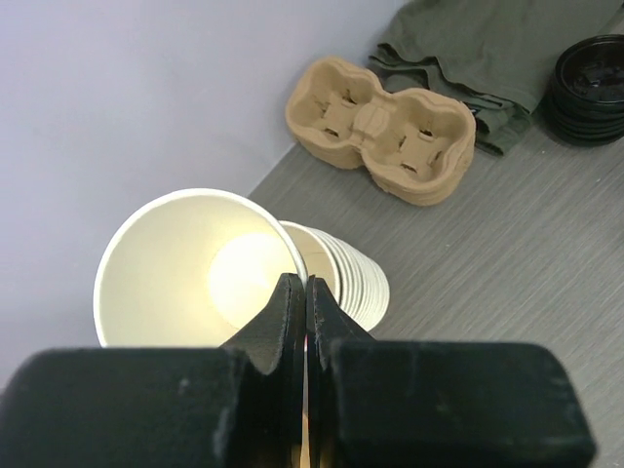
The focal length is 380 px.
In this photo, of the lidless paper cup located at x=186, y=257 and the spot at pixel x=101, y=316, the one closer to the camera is the spot at pixel x=101, y=316.
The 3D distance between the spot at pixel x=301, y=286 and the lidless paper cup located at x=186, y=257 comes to eight centimetres.
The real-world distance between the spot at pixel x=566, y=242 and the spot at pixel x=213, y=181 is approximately forty-four centimetres.
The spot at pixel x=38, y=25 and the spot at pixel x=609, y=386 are sixty centimetres apart.
